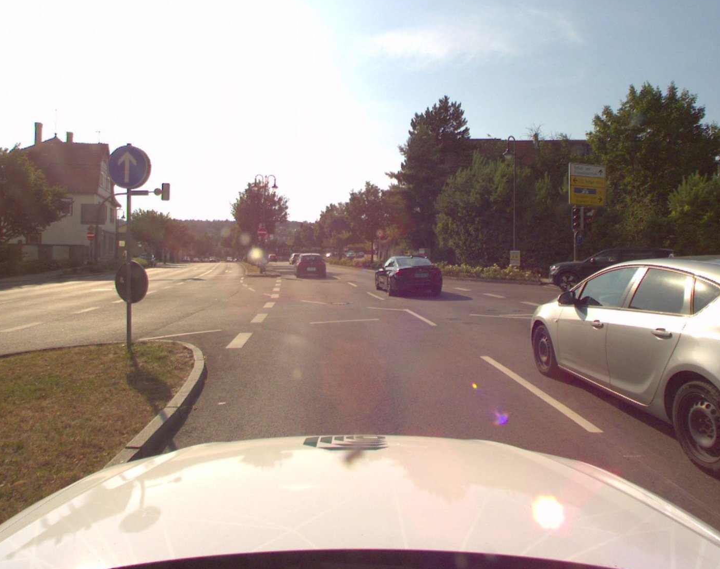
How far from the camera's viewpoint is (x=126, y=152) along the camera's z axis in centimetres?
687

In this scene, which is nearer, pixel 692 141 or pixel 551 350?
pixel 551 350

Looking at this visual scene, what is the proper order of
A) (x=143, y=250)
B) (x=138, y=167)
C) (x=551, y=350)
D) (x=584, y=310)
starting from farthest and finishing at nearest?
(x=143, y=250) > (x=138, y=167) > (x=551, y=350) > (x=584, y=310)

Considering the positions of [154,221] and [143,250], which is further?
[143,250]

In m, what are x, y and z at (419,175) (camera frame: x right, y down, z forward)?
(4.79, -8.95, 41.05)

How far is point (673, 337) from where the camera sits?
3843 millimetres

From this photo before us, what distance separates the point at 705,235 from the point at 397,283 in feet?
41.5

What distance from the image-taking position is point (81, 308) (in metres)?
14.0

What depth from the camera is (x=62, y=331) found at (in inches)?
385

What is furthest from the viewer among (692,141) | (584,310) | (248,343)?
(692,141)

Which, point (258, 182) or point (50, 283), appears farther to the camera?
point (258, 182)

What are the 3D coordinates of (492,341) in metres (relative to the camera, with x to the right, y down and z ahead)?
(2.18, 0.91, 8.54)

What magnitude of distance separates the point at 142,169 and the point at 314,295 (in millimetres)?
10906

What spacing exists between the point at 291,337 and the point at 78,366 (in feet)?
11.8

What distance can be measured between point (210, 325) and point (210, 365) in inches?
155

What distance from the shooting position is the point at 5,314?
41.0 feet

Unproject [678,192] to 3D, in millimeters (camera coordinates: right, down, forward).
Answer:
(13062, -3798, 21031)

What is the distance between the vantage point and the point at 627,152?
3607 cm

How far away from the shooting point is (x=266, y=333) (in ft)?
30.8

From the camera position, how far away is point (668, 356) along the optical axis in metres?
3.90

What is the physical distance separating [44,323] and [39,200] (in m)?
28.4

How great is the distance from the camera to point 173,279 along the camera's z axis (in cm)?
2840

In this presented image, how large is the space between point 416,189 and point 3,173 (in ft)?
97.7
